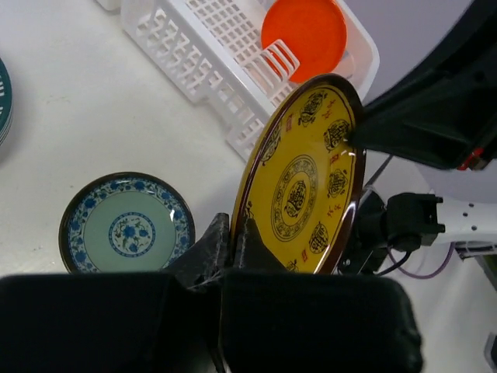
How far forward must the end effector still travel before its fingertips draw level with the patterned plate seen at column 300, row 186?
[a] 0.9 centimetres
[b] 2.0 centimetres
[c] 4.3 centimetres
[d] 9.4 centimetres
[c]
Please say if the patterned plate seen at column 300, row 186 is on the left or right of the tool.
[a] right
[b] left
[a]
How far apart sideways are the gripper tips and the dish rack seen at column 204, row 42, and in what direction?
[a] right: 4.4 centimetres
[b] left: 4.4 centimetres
[b]
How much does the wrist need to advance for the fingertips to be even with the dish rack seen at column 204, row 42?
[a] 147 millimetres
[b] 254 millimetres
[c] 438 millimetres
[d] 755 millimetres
[b]
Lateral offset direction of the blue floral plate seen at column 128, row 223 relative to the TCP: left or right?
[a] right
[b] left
[b]
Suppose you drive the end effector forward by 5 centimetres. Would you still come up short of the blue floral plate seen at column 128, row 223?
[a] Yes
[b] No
[a]
